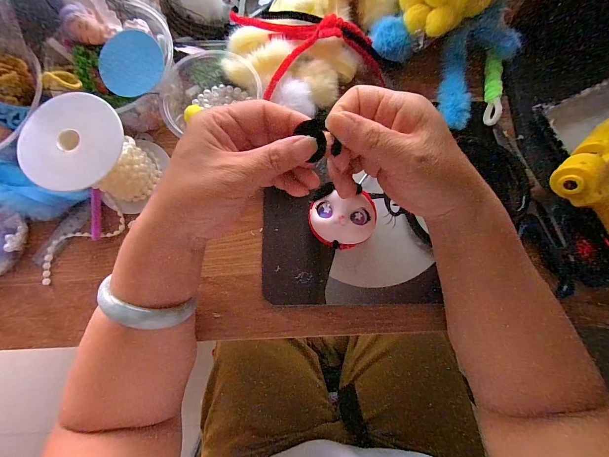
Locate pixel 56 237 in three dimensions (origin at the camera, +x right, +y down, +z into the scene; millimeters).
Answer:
(-253, 9, 292)

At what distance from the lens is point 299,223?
288 millimetres

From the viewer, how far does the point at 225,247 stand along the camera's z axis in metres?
0.29

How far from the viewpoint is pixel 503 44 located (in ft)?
0.96

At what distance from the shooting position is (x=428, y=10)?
0.892ft

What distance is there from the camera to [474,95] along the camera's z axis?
0.978ft

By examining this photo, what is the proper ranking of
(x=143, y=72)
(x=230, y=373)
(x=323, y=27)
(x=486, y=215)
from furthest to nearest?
(x=230, y=373) > (x=323, y=27) > (x=143, y=72) > (x=486, y=215)

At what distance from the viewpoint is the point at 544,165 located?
0.28m

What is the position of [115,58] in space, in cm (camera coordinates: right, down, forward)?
(-16.7, -15.0, 25.3)

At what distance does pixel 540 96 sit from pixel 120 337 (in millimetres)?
440

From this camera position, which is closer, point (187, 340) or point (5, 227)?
point (187, 340)

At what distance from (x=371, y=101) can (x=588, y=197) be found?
20.0 cm

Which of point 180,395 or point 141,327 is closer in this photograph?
point 141,327

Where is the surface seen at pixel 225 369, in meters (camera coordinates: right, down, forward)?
(-0.129, 0.230, 0.467)

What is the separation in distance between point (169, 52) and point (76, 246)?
211mm

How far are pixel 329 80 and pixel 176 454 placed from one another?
387 millimetres

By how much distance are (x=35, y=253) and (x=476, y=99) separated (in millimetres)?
478

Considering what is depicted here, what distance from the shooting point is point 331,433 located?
1.453 feet

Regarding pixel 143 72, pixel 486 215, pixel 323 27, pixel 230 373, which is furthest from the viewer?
pixel 230 373

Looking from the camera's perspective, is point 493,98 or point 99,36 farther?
point 493,98

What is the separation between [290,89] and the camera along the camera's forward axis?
278 mm

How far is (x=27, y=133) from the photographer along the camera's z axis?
222 mm

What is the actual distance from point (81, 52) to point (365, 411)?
556mm
